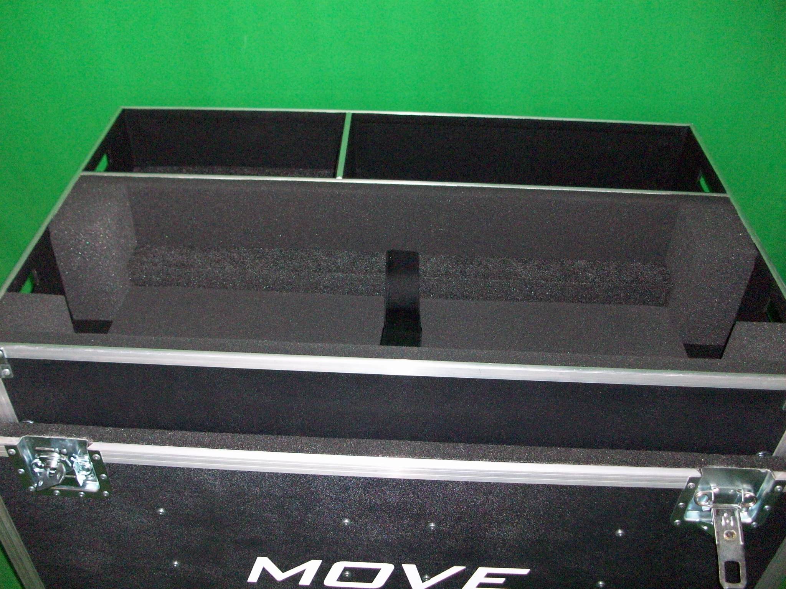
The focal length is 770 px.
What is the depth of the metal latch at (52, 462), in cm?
94.3
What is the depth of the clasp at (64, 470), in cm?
94.3
